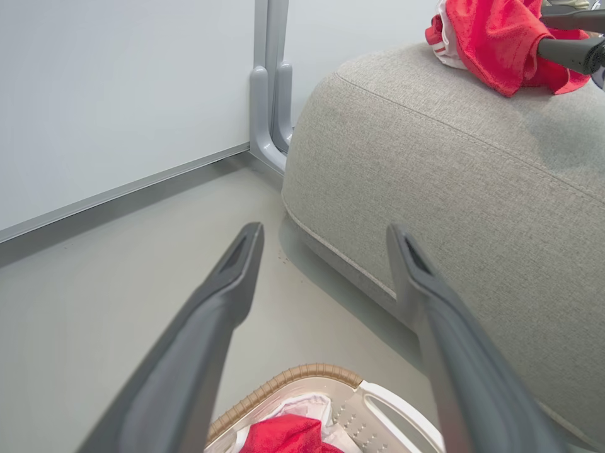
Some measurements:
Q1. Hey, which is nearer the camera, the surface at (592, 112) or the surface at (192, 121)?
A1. surface at (592, 112)

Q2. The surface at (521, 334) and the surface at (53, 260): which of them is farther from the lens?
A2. surface at (53, 260)

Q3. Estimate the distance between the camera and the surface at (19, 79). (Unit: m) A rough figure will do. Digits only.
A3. 0.38

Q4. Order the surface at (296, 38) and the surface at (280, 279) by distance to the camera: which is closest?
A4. surface at (280, 279)

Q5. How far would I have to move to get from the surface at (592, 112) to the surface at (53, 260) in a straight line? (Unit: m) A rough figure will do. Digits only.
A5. 0.78

